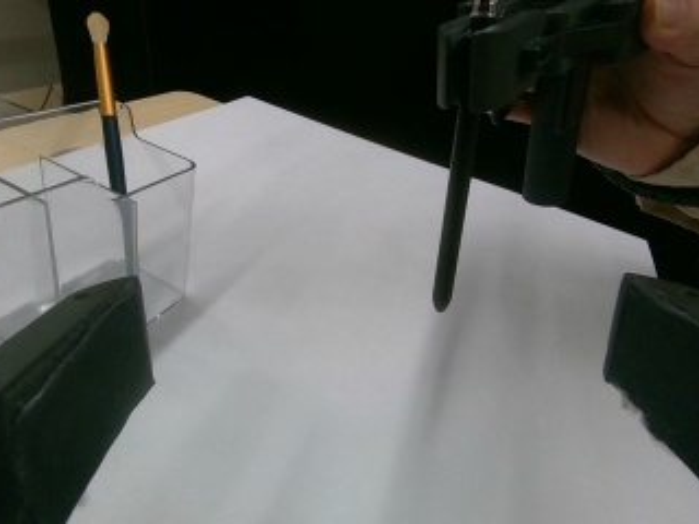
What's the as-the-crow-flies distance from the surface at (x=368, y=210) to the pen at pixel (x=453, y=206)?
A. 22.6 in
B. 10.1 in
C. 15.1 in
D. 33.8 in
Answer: B. 10.1 in
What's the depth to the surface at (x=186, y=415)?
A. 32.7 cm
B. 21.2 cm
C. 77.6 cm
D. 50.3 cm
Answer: B. 21.2 cm
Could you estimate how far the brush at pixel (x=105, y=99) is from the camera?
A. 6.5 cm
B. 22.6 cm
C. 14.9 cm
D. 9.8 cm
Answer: B. 22.6 cm
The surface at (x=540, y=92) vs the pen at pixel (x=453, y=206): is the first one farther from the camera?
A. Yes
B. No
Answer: A. Yes
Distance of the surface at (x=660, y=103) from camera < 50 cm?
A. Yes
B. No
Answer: A. Yes
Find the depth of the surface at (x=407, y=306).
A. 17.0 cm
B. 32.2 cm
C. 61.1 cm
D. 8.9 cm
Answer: B. 32.2 cm
